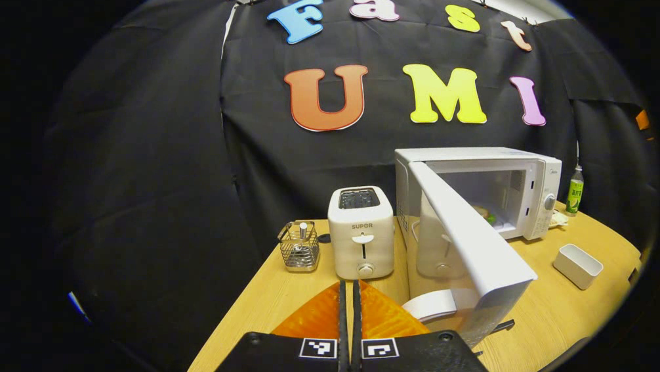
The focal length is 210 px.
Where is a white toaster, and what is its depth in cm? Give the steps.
Location: (361, 233)
Endpoints: (330, 236), (394, 229)
Span in the image = √((394 − 330)² + (236 − 229)²) = 64 px
Physical span ≈ 11.3 cm
Depth = focal length × physical span / span in the image = 210 × 11.3 / 64 = 37.1 cm
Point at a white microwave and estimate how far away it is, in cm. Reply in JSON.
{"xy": [531, 181], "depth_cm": 37.0}
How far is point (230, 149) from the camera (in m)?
0.646
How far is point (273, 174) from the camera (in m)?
0.714
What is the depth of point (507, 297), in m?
0.076
